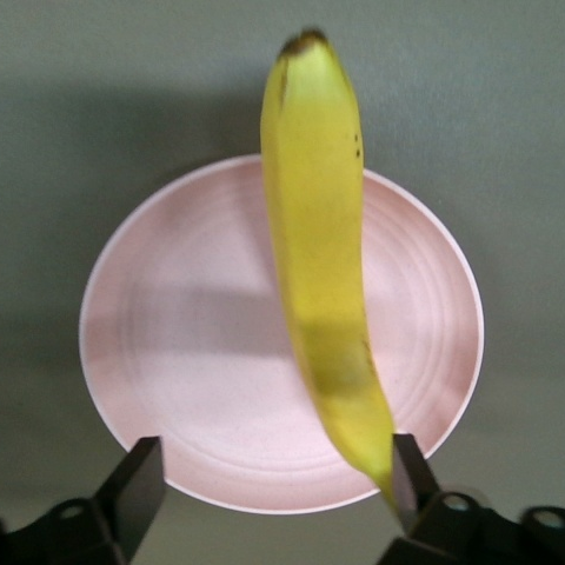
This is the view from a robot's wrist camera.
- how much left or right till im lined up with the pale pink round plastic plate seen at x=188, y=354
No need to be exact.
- left 5 cm
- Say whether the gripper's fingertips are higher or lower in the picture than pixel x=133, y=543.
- higher
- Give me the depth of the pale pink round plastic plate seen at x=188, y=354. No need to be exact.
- around 24 cm
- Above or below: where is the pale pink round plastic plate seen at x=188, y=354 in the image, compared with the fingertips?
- above
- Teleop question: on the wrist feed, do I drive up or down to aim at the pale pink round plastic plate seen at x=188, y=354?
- up
